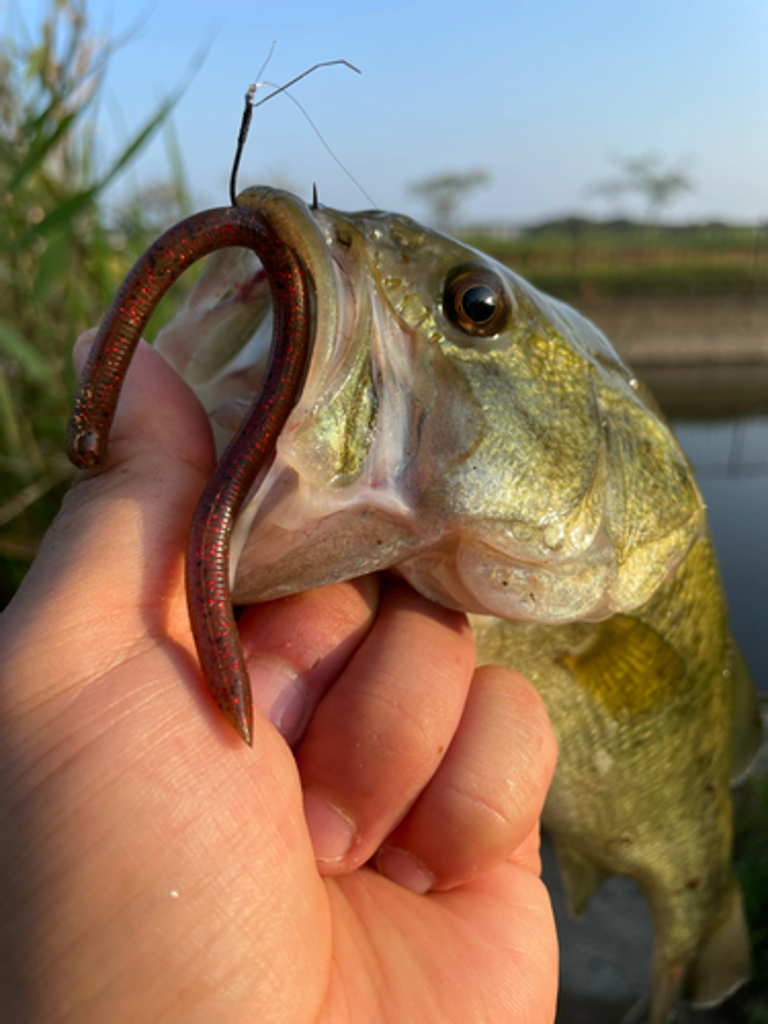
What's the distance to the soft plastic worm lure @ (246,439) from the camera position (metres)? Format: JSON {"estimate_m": 0.155}
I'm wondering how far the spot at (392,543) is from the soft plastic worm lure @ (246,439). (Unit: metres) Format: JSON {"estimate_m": 0.035}
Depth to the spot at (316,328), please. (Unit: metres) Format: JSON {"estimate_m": 0.155}
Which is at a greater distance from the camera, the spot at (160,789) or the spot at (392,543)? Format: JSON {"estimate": "spot at (392,543)"}
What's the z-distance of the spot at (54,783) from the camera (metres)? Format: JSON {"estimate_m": 0.143}
